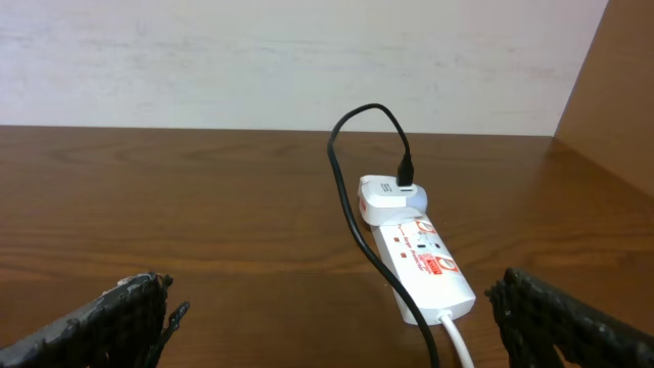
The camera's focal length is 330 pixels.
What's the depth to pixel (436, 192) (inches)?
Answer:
18.0 inches.
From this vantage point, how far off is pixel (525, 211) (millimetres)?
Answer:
430 millimetres.
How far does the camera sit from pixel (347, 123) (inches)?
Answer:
24.5 inches.
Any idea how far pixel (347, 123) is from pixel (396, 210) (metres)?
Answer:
0.311 metres.
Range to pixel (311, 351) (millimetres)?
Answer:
251 millimetres.
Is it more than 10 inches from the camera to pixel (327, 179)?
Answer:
Yes.
